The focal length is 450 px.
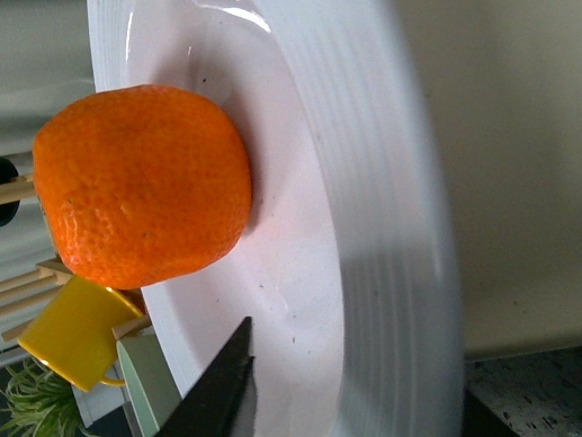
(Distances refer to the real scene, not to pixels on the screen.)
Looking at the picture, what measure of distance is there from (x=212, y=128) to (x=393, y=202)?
0.097 meters

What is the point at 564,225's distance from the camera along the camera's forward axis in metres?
0.070

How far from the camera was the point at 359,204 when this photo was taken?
0.231 feet

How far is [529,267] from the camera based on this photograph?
0.078 m

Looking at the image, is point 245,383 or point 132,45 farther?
point 132,45

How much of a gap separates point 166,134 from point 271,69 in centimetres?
3.8

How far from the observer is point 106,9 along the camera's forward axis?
0.211 m

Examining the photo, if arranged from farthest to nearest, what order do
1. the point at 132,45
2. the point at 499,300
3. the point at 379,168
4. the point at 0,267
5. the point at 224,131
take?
the point at 0,267 > the point at 132,45 > the point at 224,131 > the point at 499,300 > the point at 379,168

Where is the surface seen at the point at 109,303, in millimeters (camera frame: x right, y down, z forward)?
(-151, 71, 364)

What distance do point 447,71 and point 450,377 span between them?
0.050 meters

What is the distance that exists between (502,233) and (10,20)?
0.316 meters

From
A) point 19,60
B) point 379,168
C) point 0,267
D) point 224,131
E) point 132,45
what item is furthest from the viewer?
point 0,267

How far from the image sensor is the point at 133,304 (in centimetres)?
36.3

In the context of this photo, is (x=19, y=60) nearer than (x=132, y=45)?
No

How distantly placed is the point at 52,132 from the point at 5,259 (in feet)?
1.815

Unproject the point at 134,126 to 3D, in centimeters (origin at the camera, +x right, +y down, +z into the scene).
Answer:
(-4.8, -2.8, 13.5)

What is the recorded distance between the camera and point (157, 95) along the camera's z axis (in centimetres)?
14.8

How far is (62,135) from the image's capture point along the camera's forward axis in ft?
0.437

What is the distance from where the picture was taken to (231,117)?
0.524 feet

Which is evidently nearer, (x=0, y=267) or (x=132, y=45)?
(x=132, y=45)

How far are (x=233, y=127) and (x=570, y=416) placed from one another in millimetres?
124

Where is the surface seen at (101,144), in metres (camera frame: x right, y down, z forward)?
(-0.056, -0.022, 0.130)

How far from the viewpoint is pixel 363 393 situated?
84 mm
